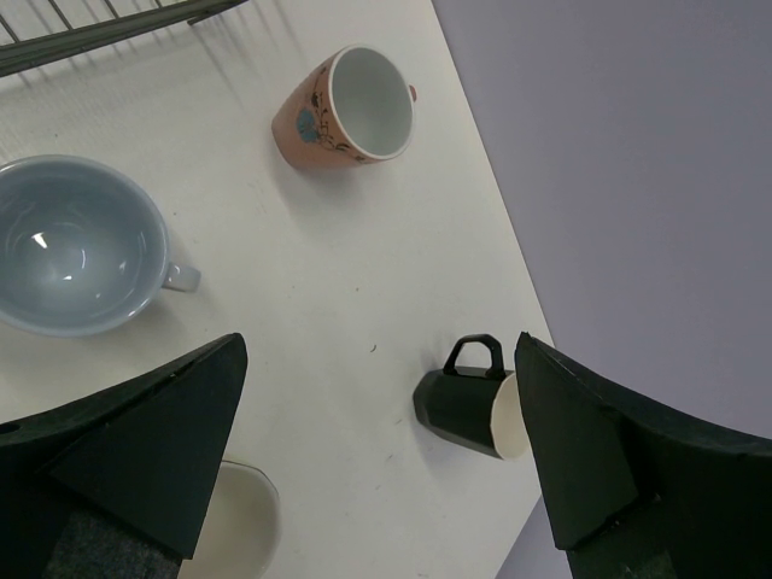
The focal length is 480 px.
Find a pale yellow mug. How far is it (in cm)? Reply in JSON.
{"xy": [240, 513], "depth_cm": 27.8}
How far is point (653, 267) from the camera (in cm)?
54.0
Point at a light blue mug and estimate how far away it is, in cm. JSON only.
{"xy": [72, 240], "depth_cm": 27.9}
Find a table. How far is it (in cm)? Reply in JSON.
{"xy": [302, 267], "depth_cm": 41.6}
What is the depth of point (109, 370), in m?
0.314
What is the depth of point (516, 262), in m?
0.640
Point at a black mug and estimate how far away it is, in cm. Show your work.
Pixel: (465, 410)
Opposite edges: (455, 343), (475, 450)
Apparent size = sqrt((475 - 455)^2 + (450 - 343)^2) = 109 px
Real size ≈ 10.2 cm
Distance = focal length * real size / apparent size = 480 * 10.2 / 109 = 44.9 cm
